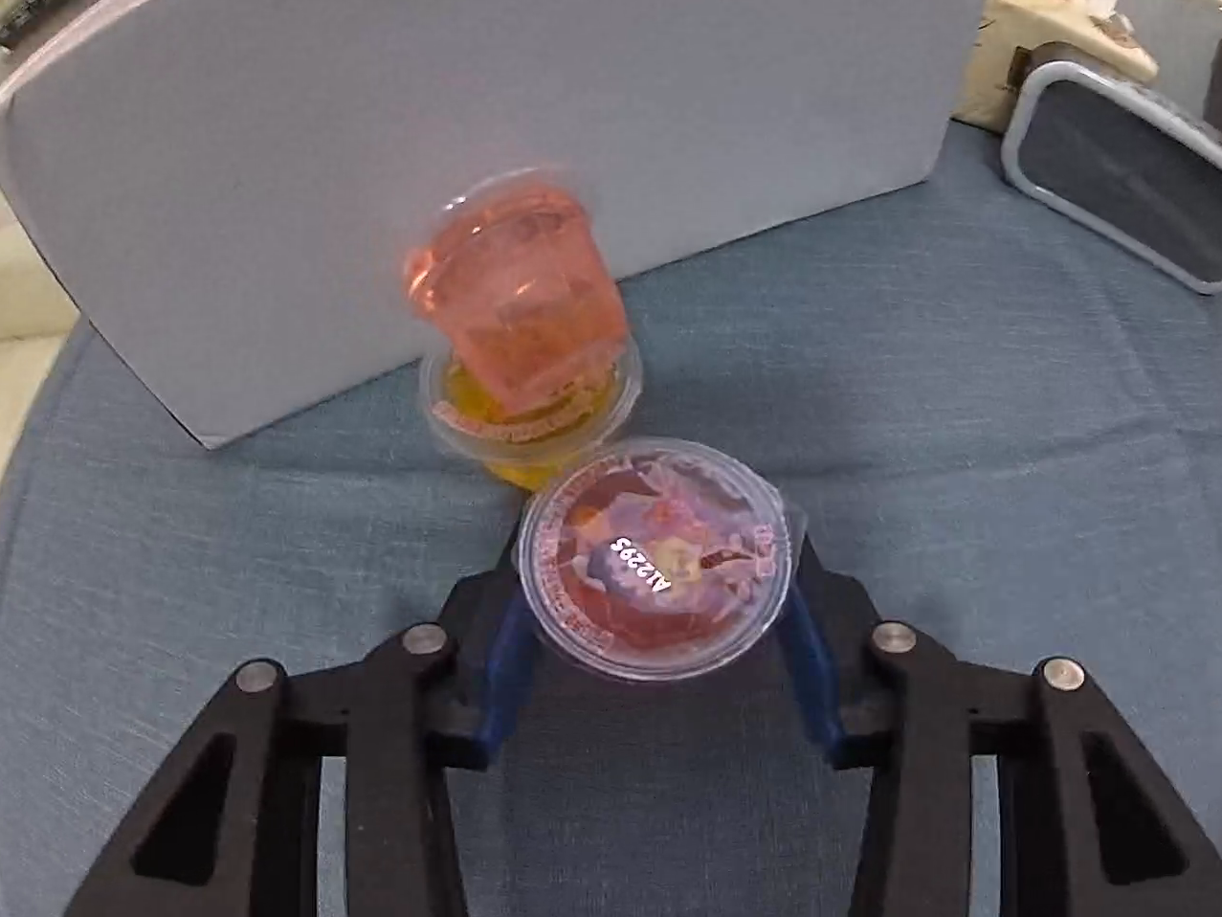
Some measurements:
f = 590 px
Q: I'd like to know which is nearer the camera: the red jelly cup at pixel [657, 559] or the white box.
A: red jelly cup
Q: What width must the gripper clear to close on the red jelly cup at pixel [657, 559] (mm)? Leave out the unit.
A: 48
